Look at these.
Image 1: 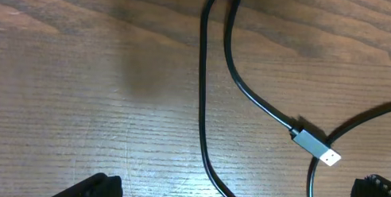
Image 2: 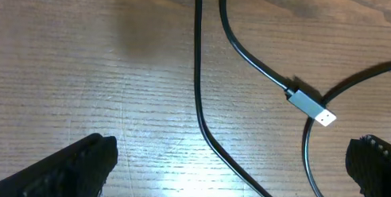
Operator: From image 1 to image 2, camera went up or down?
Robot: down
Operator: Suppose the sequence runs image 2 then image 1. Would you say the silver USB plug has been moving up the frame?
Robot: no
